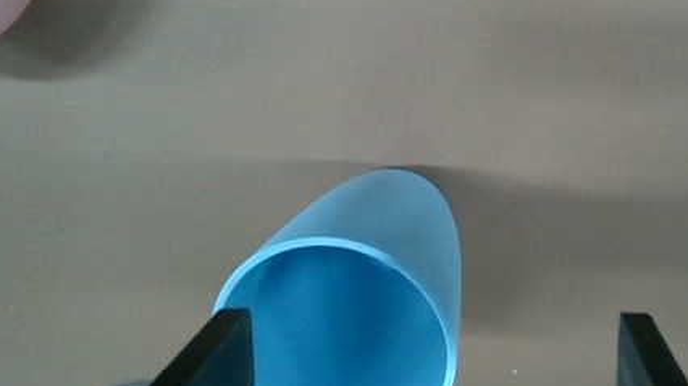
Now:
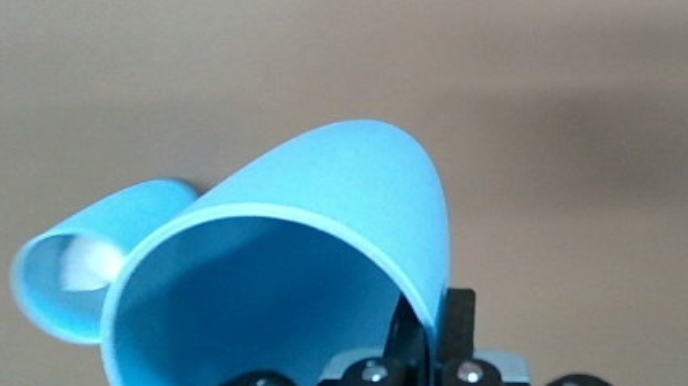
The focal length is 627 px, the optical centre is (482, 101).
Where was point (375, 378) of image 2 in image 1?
on the gripper
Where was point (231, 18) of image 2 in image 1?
out of view
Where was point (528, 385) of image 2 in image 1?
on the gripper
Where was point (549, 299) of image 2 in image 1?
out of view
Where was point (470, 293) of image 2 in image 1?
on the gripper
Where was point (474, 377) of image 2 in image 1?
on the gripper
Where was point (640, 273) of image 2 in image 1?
out of view
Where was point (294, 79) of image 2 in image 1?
out of view
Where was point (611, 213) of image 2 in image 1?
out of view
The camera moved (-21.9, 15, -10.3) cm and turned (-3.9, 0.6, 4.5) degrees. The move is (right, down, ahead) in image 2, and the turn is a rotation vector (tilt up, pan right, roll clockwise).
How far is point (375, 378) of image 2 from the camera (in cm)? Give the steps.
In image 1: it moves with the camera, so can't triangulate
Depth ≈ 11.6 cm
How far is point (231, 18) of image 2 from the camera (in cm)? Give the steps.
In image 1: out of view, so can't triangulate
Depth ≈ 42.7 cm
